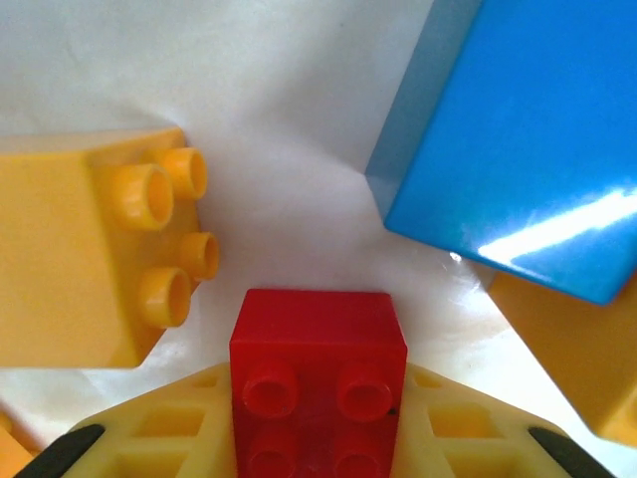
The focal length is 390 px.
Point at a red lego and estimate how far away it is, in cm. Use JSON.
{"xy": [319, 358], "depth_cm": 6.9}
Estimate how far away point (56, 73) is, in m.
0.074
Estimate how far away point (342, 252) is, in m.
0.084
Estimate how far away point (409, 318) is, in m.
0.089
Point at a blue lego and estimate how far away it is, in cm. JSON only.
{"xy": [503, 164], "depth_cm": 4.5}
